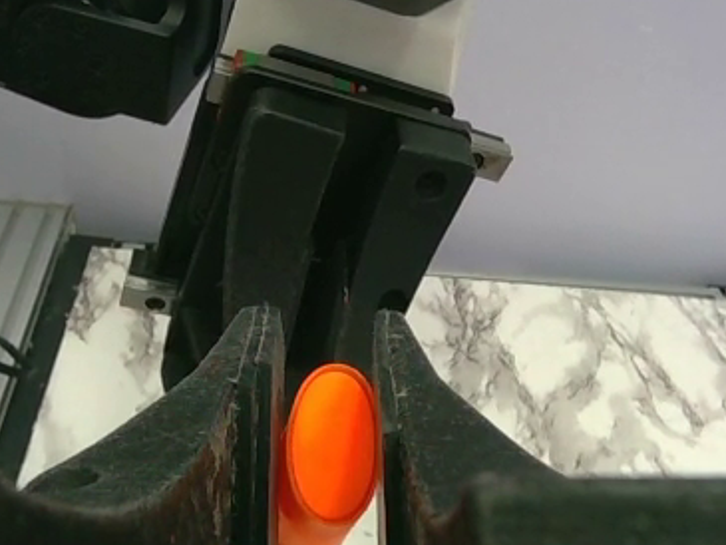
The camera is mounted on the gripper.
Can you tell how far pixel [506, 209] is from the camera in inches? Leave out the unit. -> 32
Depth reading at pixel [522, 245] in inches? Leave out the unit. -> 33
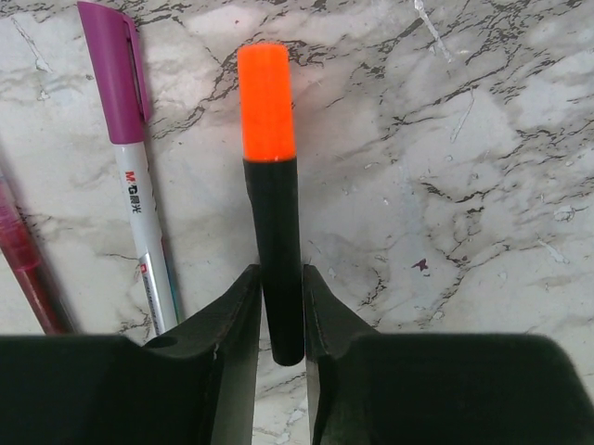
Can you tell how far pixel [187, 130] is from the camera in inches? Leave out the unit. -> 5
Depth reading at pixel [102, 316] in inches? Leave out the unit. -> 6
